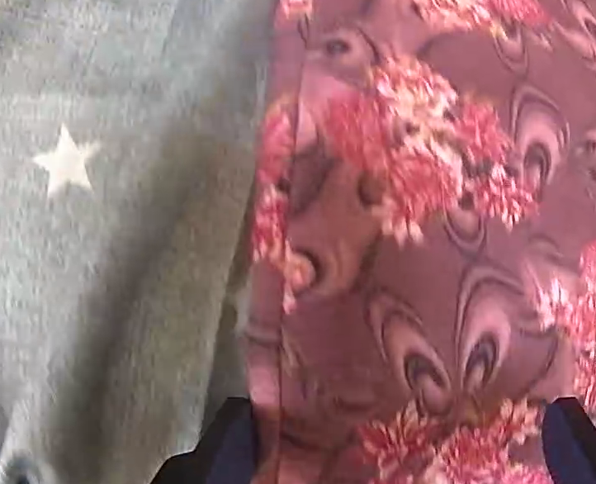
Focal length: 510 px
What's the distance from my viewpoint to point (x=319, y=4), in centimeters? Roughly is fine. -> about 13 centimeters
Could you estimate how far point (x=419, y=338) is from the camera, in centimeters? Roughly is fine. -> about 13 centimeters
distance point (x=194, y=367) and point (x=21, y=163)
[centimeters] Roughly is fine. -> about 7 centimeters
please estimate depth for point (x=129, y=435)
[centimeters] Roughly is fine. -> about 12 centimeters
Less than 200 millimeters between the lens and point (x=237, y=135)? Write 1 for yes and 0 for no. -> 1
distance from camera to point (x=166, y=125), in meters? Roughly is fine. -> about 0.13 meters
